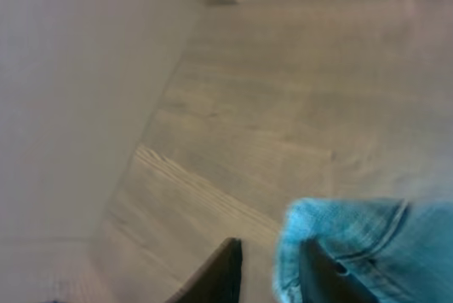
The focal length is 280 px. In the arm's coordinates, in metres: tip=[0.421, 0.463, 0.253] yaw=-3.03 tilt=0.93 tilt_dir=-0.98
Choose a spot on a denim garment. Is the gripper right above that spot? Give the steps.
Denim garment: at (399, 247)
Spot straight below the gripper: (389, 257)
Gap right in the image: about 0.011 m
Gap up in the image: about 0.010 m
Image right, in the arm's axes = (cos(yaw), sin(yaw)) = (cos(-3.03), sin(-3.03)) = (-0.994, -0.111)
Image up, in the arm's axes = (-sin(yaw), cos(yaw)) = (0.111, -0.994)
Move = gap right * image right + gap up * image up = 0.011 * (-0.994, -0.111) + 0.010 * (0.111, -0.994) = (-0.010, -0.011) m
New position = tip + move = (0.421, 0.463) + (-0.010, -0.011) = (0.411, 0.452) m
Distance to move = sqrt((-0.010)^2 + (-0.011)^2) = 0.015 m
Lined up (within 0.02 m)? 0.015 < 0.02, so yes
